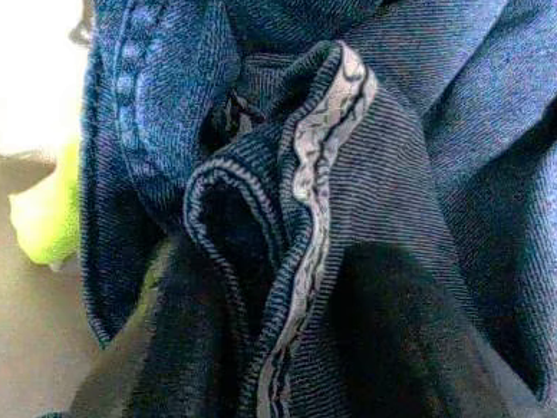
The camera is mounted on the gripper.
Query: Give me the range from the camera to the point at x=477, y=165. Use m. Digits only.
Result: 0.110
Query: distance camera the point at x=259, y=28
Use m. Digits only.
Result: 0.098
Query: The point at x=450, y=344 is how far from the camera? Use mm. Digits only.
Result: 68
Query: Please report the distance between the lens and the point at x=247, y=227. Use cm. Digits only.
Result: 8.1
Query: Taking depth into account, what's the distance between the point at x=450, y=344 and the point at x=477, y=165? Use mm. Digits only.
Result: 51
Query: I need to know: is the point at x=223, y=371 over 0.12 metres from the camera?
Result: No.
